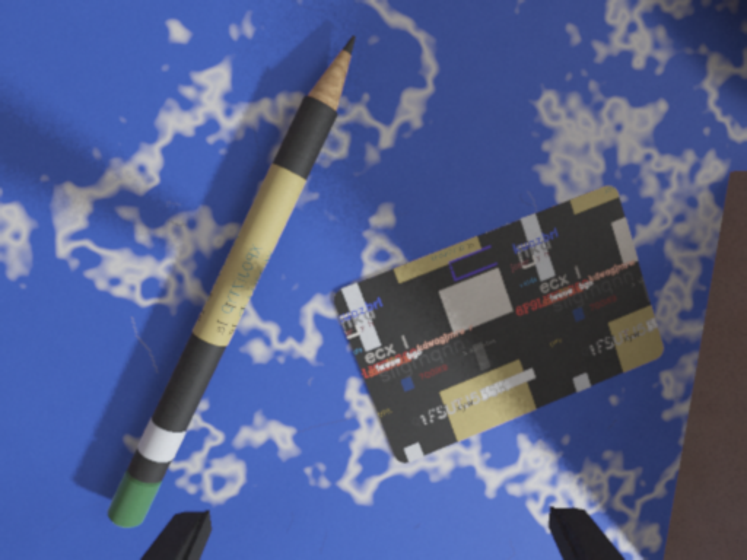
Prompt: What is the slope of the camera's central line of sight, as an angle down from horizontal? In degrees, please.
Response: 81

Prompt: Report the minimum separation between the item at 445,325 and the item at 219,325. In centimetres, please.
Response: 2

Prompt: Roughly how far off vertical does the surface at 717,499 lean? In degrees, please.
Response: 26

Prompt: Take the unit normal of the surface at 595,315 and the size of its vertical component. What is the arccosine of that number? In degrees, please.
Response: 0

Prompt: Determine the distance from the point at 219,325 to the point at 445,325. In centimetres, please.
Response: 6

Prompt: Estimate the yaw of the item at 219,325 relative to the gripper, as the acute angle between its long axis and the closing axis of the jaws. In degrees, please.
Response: 63

